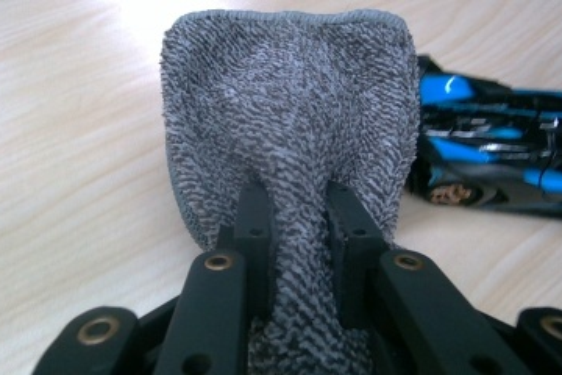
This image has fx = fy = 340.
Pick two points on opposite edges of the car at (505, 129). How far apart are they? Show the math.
Real size ≈ 6.0 cm
Endpoints: (497, 208), (510, 87)
Size in pixels = √((510 − 497)² + (208 − 87)²) = 122 px
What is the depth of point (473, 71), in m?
0.213
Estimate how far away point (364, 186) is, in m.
0.094
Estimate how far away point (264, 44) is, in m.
0.109
